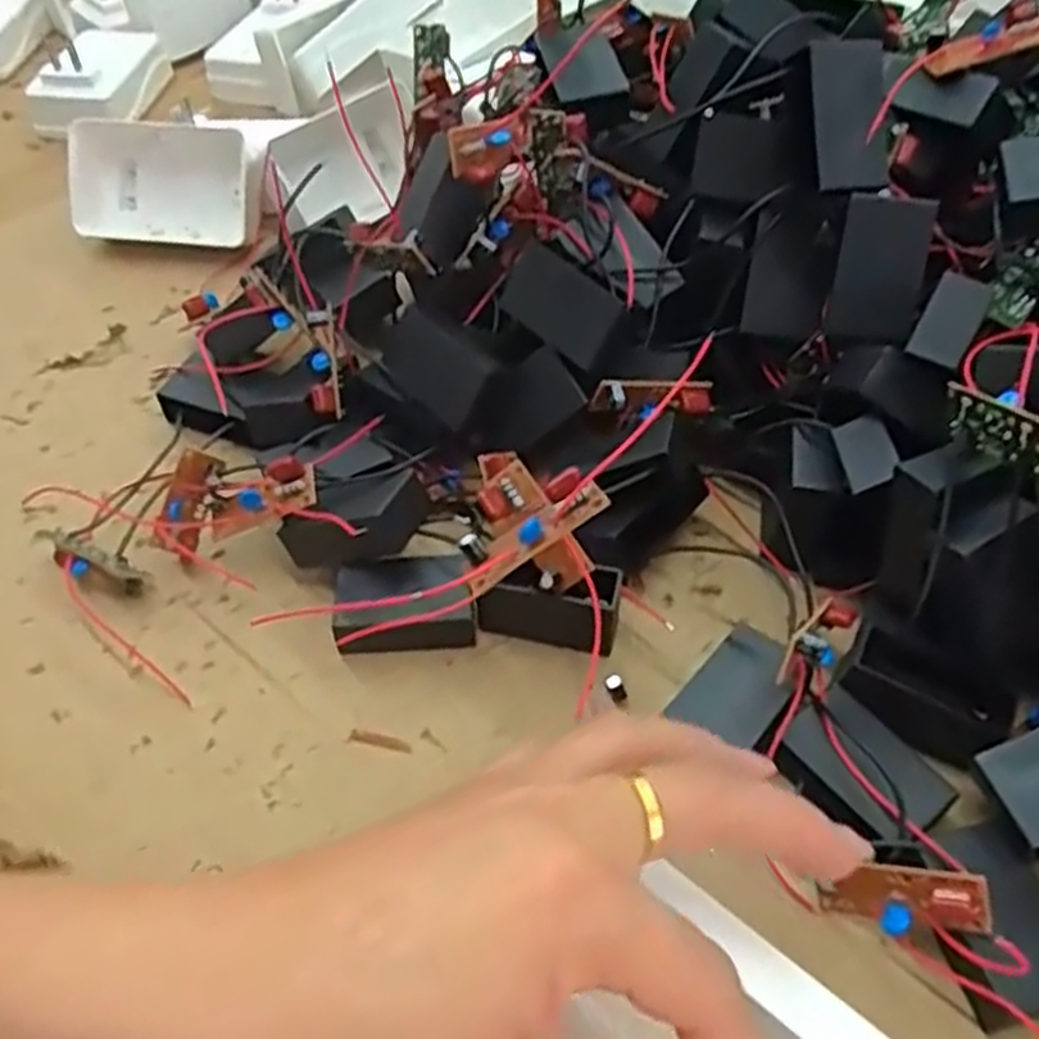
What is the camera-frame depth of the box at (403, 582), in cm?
33.3
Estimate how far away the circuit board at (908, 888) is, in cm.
25.7
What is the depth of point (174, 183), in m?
0.457
